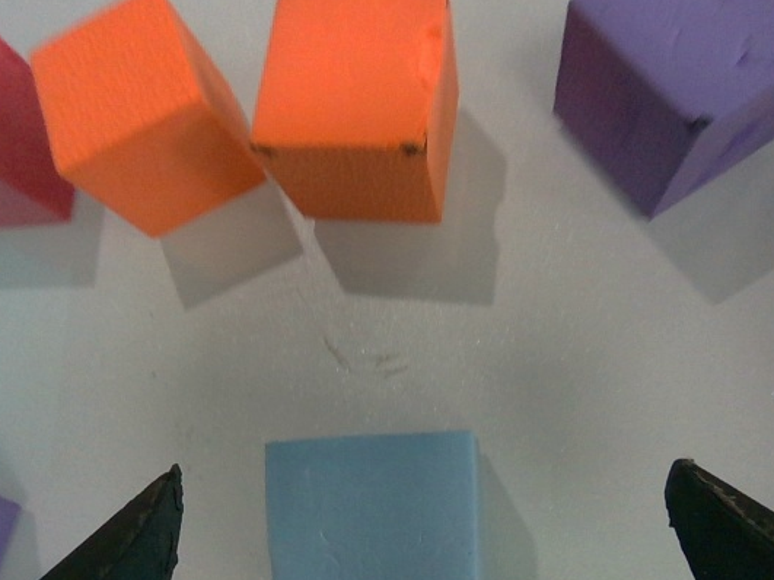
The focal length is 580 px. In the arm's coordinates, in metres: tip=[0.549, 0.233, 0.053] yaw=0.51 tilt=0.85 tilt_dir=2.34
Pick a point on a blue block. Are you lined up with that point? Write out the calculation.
Blue block: pixel (376, 554)
Where the gripper would land, going straight down: (439, 494)
Gap right in the image ≈ -0.017 m
Gap up in the image ≈ -0.016 m
Image right, in the arm's axes = (cos(yaw), sin(yaw)) = (cos(0.51), sin(0.51)) = (0.873, 0.488)
Image up, in the arm's axes = (-sin(yaw), cos(yaw)) = (-0.488, 0.873)
Move = gap right × image right + gap up × image up = -0.017 × (0.873, 0.488) + (-0.016) × (-0.488, 0.873) = (-0.007, -0.022) m
Target = tip + move = (0.549, 0.233) + (-0.007, -0.022) = (0.542, 0.211) m
Distance to move = √((-0.007)² + (-0.022)²) = 0.023 m
Lined up (within 0.02 m)? 0.023 ≥ 0.02, so no
